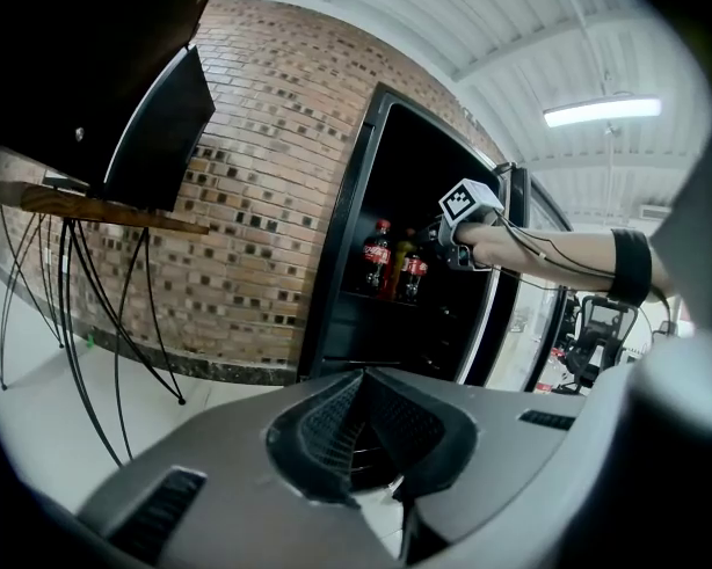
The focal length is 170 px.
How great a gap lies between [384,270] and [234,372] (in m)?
0.911

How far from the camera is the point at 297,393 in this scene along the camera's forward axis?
0.255 feet

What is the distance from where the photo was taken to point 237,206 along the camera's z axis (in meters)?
0.635

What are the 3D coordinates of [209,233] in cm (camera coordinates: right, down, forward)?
(-63.4, -21.8, 61.1)

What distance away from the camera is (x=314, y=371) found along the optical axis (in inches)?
9.36

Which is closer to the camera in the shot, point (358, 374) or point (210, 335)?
point (358, 374)

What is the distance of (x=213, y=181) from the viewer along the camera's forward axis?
1.881 ft

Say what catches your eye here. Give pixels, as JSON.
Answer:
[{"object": "ceiling strip light", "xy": [600, 109]}]

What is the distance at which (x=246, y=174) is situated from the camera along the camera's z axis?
24.42 inches

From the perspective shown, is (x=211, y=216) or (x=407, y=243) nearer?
(x=407, y=243)

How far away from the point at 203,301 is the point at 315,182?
75.7 centimetres

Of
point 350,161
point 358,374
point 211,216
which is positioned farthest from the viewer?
point 211,216

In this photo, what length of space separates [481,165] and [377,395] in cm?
46.4

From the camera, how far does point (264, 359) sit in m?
0.794

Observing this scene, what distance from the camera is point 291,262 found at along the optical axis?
0.767 m

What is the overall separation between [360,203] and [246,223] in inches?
26.42

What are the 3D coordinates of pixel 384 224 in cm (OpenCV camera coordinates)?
(6.0, -12.8, 35.5)

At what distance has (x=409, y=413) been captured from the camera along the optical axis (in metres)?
0.069
